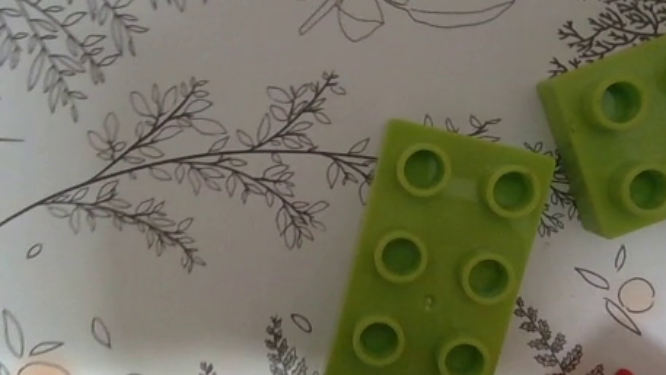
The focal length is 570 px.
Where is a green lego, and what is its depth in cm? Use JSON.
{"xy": [455, 205], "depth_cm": 10.4}
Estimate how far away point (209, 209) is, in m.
0.12
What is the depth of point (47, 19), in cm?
11.3
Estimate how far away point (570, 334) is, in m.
0.12
